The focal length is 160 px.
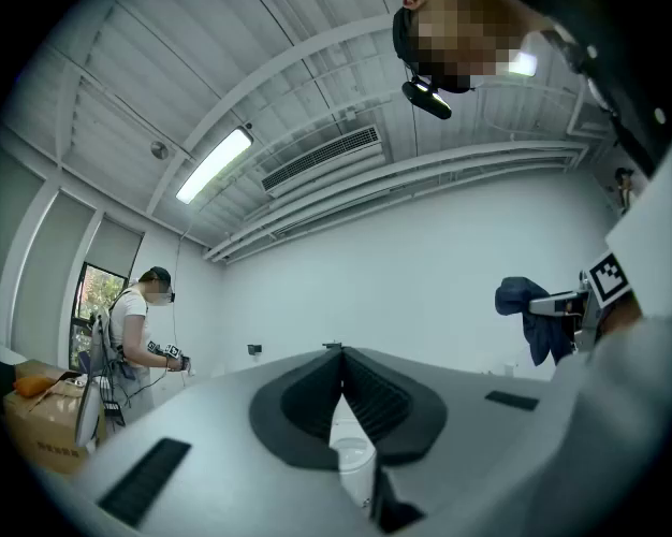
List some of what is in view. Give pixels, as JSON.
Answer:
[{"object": "cloth", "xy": [537, 314]}]

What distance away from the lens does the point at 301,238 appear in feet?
7.03

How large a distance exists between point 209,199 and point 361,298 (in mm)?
2260

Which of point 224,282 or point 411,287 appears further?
point 224,282

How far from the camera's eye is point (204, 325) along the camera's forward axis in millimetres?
2080

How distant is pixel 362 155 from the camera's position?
4.233 ft

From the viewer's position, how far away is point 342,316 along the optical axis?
1.56m

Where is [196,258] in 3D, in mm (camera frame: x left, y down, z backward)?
(2351, -168, -2256)

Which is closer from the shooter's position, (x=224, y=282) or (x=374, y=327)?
(x=374, y=327)

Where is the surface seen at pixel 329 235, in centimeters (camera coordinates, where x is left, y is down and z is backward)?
(8.6, -40.3, -195.8)

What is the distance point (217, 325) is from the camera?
2272 mm

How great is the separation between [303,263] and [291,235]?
1.456ft

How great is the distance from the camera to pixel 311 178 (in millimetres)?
1511

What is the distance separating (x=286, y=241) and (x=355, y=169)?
1371 millimetres

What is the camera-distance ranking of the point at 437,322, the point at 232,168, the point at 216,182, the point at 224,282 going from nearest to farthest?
the point at 437,322
the point at 232,168
the point at 216,182
the point at 224,282

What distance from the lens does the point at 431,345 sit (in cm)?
114.8

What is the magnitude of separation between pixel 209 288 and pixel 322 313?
2.13m

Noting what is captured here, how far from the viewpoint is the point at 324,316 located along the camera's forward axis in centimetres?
164.1
